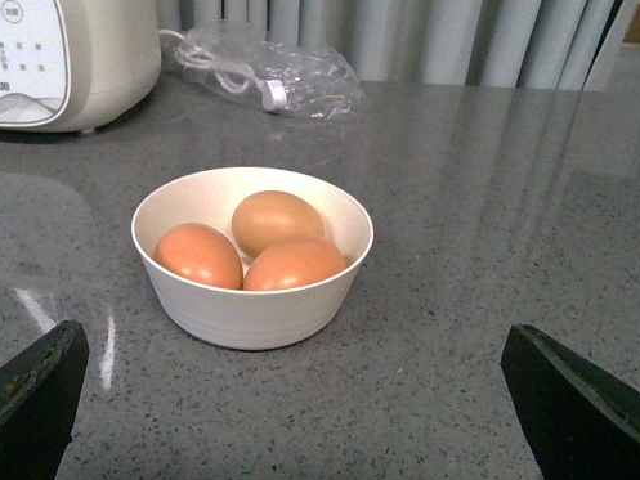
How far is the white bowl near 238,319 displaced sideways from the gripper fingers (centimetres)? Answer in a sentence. Relative to the jaws, the side-to-side position of the white bowl near 238,319 is 1.1 cm to the left.
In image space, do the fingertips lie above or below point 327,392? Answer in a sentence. The fingertips appear above point 327,392 in the photo.
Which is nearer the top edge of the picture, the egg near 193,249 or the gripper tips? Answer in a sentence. The egg near 193,249 is closer to the top edge than the gripper tips.
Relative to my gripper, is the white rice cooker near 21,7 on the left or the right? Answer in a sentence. For alignment with the white rice cooker near 21,7, the direction of travel is left.
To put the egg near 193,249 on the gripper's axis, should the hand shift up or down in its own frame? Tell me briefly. It's down.
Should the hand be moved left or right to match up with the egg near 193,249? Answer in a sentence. To center on the egg near 193,249, the arm must translate left.
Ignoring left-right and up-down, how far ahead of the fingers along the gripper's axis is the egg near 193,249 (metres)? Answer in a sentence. For the fingertips to be even with the egg near 193,249, the arm must advance 0.128 m.
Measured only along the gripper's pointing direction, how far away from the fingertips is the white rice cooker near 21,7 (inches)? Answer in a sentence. The forward offset of the white rice cooker near 21,7 from the gripper's fingertips along the approach axis is 13.0 in.
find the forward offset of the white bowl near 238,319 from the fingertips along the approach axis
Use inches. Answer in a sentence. The gripper's remaining advance to be level with the white bowl near 238,319 is 3.6 in.
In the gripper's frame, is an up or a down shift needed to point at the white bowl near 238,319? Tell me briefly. Shift down.
